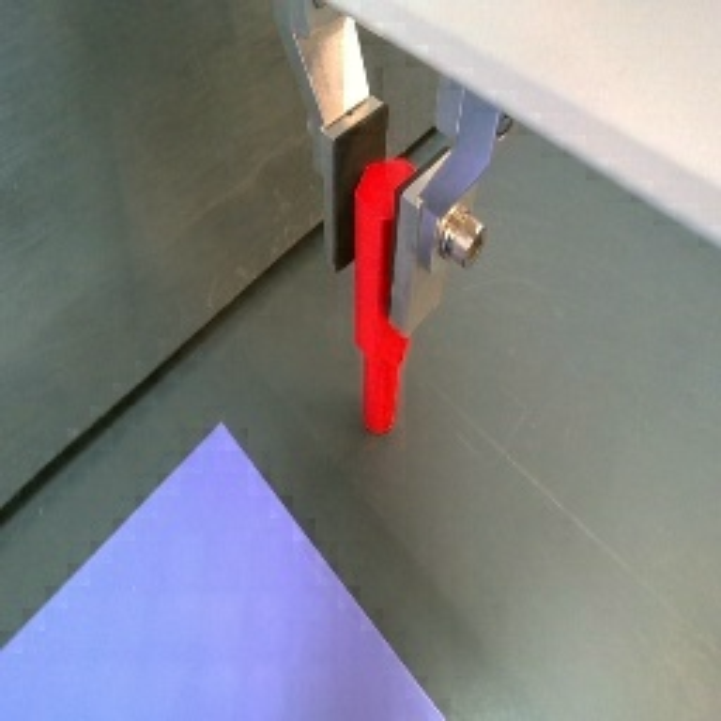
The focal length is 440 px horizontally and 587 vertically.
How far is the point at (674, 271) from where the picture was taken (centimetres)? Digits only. 25
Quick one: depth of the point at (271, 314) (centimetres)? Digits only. 24
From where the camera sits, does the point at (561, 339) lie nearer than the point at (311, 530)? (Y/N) N
